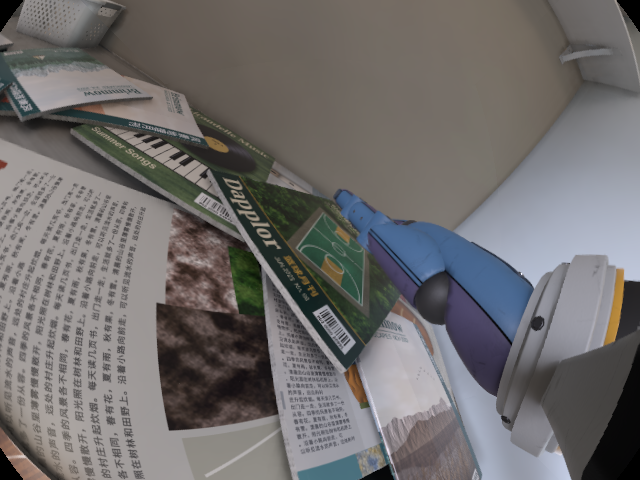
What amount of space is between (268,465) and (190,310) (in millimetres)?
99

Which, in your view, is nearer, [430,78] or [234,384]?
[234,384]

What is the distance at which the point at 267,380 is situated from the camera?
11.9 cm

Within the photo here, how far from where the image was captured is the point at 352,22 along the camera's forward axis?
0.924ft

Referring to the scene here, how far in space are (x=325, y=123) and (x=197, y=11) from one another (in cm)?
36.8

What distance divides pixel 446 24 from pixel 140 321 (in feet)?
2.024

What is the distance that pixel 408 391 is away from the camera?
0.177m

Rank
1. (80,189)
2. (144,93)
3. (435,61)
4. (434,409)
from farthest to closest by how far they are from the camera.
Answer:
(435,61) > (144,93) > (434,409) > (80,189)

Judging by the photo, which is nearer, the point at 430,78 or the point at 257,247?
the point at 257,247

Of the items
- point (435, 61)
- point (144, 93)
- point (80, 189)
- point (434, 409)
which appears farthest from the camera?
point (435, 61)

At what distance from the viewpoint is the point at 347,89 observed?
0.357 metres

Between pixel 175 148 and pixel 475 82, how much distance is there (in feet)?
1.840

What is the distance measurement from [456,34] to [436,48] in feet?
0.232

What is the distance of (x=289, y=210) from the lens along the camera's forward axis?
26.9 centimetres

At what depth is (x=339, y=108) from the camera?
37.7cm

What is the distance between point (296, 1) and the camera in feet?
0.831

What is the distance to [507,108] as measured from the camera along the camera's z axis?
1.155 ft

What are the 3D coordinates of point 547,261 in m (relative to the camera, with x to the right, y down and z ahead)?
(0.429, 0.041, 0.280)

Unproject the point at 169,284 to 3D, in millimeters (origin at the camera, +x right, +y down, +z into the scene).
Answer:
(-91, 27, 117)

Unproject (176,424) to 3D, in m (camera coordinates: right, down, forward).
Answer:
(-0.065, 0.084, 0.066)

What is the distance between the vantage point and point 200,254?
15.2 centimetres

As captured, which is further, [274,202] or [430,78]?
[430,78]

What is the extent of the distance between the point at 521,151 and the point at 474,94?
221 mm
